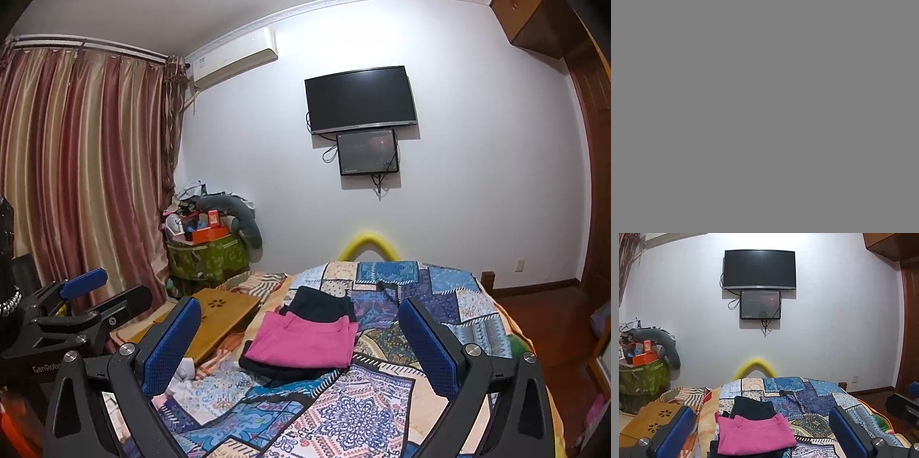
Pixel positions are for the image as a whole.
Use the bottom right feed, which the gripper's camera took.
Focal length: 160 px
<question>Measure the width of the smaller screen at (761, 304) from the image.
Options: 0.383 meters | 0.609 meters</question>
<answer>0.383 meters</answer>
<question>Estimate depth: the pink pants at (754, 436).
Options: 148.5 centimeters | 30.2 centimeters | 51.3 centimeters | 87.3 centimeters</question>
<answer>51.3 centimeters</answer>
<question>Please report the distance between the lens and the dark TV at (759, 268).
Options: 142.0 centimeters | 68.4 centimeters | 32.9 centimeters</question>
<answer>142.0 centimeters</answer>
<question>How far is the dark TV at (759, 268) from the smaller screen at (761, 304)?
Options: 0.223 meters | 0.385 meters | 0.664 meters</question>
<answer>0.385 meters</answer>
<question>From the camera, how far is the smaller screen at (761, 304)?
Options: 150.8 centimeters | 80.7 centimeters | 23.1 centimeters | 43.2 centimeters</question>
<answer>150.8 centimeters</answer>
